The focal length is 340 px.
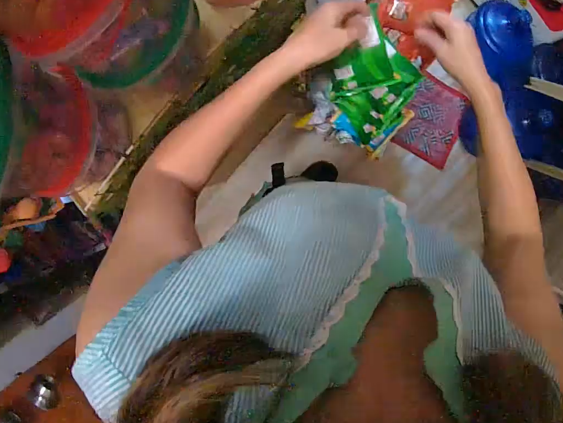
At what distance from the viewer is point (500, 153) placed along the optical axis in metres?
0.337

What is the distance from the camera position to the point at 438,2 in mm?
479

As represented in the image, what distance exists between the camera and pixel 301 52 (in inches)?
13.49

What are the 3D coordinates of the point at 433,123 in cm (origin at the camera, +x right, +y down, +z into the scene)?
(62.9, -35.8, 127.3)

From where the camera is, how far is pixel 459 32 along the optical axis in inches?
13.27

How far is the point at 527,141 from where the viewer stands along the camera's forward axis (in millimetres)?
874

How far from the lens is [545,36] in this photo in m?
0.816

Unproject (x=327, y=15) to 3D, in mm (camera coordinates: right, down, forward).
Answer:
(47, -220, 334)

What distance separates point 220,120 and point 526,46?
1157 mm

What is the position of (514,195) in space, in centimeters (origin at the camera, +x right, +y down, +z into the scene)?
(26.9, -1.0, 32.6)

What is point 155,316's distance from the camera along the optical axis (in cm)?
18.1

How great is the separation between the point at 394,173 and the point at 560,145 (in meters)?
0.660

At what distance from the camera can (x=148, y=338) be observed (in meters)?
0.171

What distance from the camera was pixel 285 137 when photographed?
1277 millimetres
